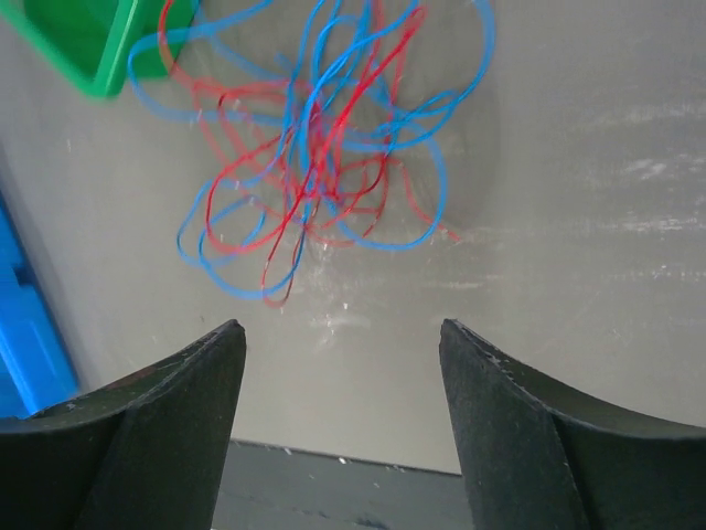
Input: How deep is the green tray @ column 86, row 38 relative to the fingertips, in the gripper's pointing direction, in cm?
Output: Estimated 22.6 centimeters.
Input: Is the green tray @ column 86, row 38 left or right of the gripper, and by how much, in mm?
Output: Something like 176 millimeters to the left.
